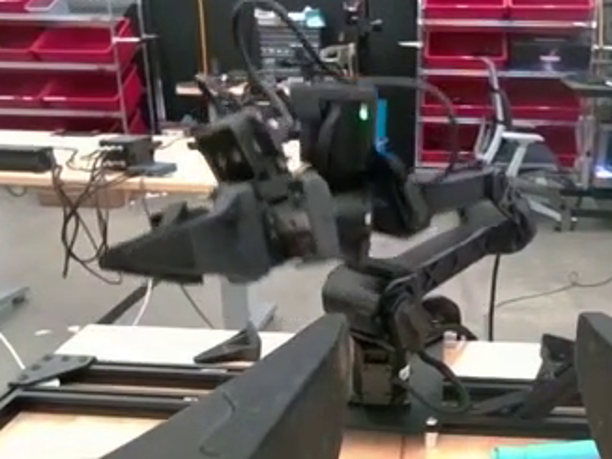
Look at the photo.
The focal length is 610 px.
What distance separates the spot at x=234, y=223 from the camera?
Roughly 39.5 centimetres

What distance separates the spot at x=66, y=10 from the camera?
Roughly 406.8 centimetres

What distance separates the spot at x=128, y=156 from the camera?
Roughly 202.6 centimetres

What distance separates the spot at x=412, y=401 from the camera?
Roughly 58.4 centimetres

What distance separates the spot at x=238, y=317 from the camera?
Roughly 243.3 centimetres

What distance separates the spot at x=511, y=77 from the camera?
Roughly 420.8 centimetres

